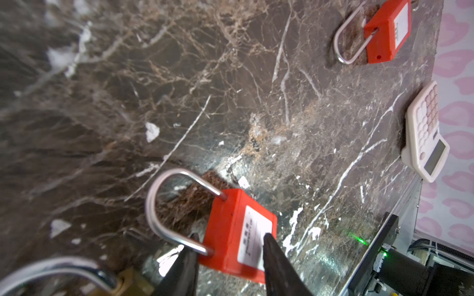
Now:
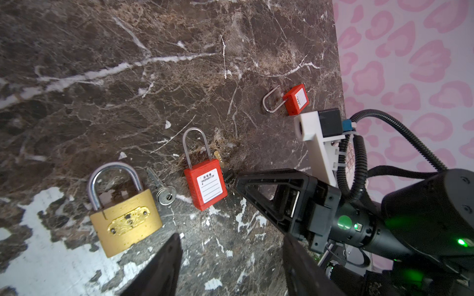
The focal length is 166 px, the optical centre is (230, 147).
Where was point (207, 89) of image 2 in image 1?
[231, 29]
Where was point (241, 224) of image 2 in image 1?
[289, 248]
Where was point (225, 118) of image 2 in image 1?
[269, 90]
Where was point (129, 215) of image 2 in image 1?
out of view
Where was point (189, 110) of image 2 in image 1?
[196, 87]
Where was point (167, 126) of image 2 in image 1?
[150, 137]
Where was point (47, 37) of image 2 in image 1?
out of view
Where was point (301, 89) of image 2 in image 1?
[405, 7]
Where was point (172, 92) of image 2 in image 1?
[149, 48]
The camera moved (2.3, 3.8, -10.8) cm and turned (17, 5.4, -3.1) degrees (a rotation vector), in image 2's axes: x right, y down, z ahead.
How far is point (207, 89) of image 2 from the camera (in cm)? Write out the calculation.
In image 1: (231, 29)
Lens distortion: small, but non-square pixels can throw off triangulation
Depth ~ 21.4 cm
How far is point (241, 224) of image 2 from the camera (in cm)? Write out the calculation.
In image 1: (289, 248)
Lens distortion: small, but non-square pixels can throw off triangulation
Depth ~ 24.4 cm
